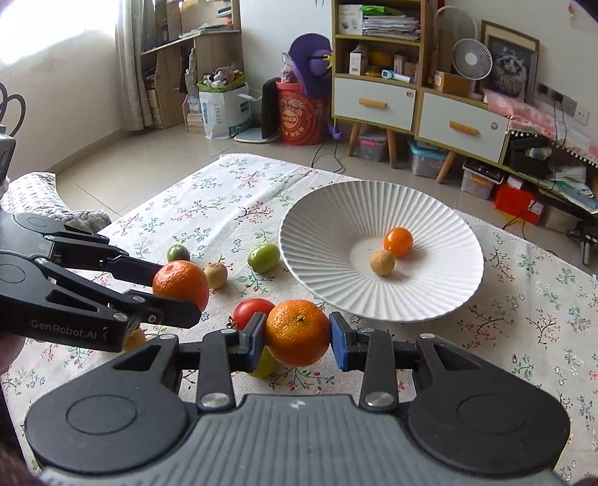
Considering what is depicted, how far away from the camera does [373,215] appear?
32.2 centimetres

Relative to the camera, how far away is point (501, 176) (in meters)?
0.882

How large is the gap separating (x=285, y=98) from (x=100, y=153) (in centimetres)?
154.0

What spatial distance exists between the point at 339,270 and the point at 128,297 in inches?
7.46

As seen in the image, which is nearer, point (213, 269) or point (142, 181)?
point (213, 269)

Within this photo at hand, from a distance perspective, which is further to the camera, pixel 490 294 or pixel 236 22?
pixel 236 22

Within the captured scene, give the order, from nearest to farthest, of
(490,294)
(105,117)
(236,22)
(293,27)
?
(490,294), (293,27), (236,22), (105,117)

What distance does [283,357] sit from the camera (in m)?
0.123

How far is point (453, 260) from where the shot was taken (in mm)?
253

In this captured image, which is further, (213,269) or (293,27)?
(293,27)

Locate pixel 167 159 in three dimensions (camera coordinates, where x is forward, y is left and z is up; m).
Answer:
(1.408, 0.740, 0.544)

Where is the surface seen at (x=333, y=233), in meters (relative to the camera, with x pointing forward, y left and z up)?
(0.303, -0.040, 0.023)

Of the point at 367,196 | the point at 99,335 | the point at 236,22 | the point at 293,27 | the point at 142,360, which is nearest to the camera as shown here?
the point at 142,360

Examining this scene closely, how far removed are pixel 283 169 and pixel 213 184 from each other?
0.398ft

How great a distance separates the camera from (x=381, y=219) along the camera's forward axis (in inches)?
12.54

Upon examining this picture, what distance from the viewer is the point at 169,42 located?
4.475 feet

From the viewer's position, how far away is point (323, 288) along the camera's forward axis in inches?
8.80

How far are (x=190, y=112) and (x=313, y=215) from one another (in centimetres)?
172.9

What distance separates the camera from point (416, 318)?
7.44 inches

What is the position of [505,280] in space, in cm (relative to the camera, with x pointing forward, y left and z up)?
(26.5, -25.2, -3.2)

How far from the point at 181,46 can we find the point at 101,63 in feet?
2.271

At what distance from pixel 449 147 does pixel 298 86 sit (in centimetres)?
74.9

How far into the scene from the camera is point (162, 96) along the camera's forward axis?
170.8 cm
